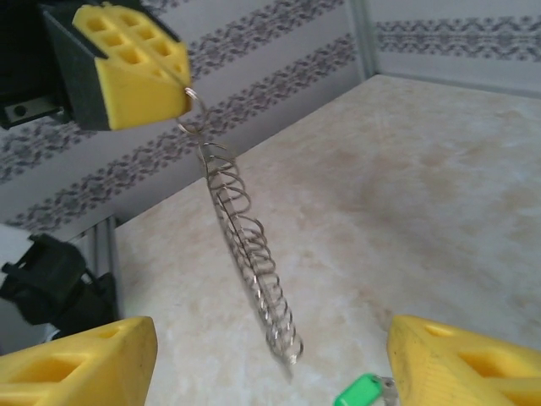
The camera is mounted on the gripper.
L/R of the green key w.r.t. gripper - right
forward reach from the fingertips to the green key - 119 mm
